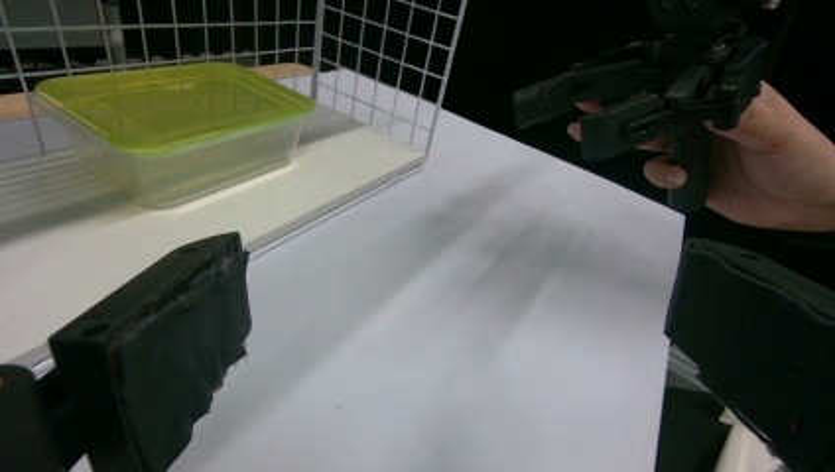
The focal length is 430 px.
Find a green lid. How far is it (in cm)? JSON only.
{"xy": [160, 111], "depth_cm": 31.8}
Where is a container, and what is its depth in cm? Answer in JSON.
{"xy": [203, 148], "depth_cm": 26.3}
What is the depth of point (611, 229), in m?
0.419
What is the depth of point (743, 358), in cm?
7.3
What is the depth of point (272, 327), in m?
0.235
